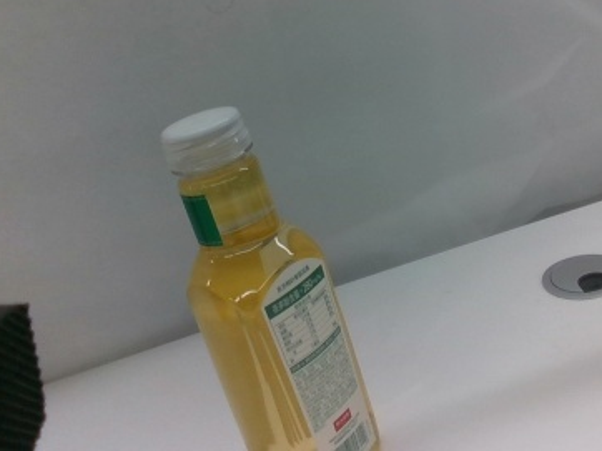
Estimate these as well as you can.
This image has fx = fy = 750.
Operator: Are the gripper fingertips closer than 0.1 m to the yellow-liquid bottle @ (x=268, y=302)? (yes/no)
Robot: No.
